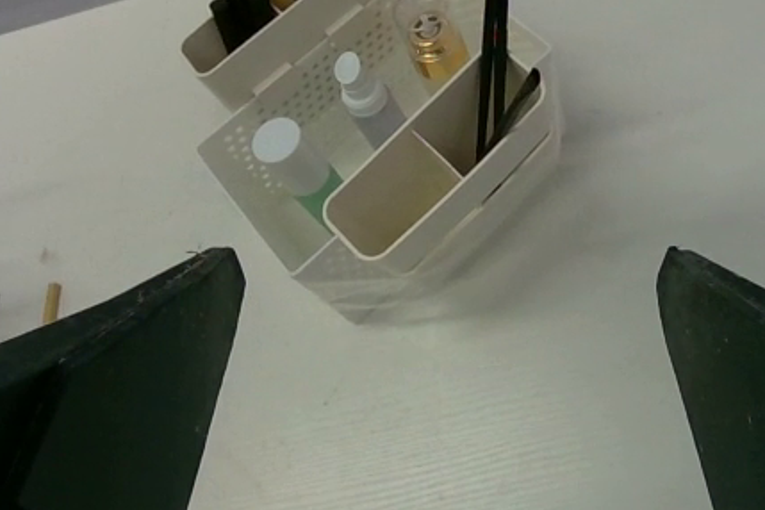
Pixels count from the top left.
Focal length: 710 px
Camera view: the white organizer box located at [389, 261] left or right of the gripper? left
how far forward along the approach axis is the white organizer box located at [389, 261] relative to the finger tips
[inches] 4.3 in
